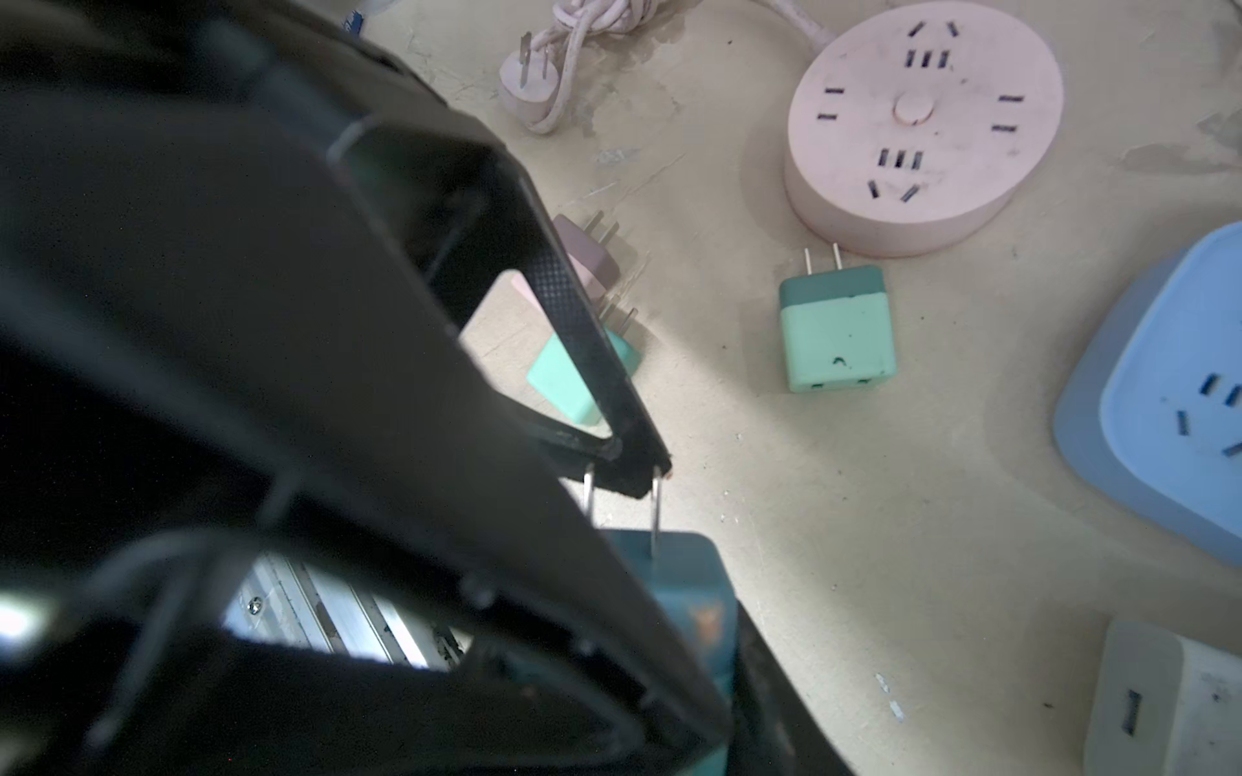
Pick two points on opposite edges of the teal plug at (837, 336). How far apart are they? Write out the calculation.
Real size ~ 4.6 cm
Edge pixels: (830, 272), (844, 387)
Size in the image = sqrt((844 - 830)**2 + (387 - 272)**2) = 116 px
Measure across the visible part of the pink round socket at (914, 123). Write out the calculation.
Real size ~ 10.1 cm
Edge pixels: (825, 50), (1007, 200)
Size in the image = sqrt((1007 - 825)**2 + (200 - 50)**2) = 236 px
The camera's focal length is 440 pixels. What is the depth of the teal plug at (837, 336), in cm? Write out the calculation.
Distance from the camera = focal length * real size / size in the image = 440 * 4.6 / 116 = 17.4 cm
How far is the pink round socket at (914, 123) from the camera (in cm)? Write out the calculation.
Distance from the camera = focal length * real size / size in the image = 440 * 10.1 / 236 = 18.8 cm
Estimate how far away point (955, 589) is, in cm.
17.3
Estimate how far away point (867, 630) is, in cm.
17.9
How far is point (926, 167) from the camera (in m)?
0.178
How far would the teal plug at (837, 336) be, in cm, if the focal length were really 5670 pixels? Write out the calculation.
Distance from the camera = focal length * real size / size in the image = 5670 * 4.6 / 116 = 224.8 cm
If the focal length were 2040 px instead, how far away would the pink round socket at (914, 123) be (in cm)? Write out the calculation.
Distance from the camera = focal length * real size / size in the image = 2040 * 10.1 / 236 = 87.3 cm
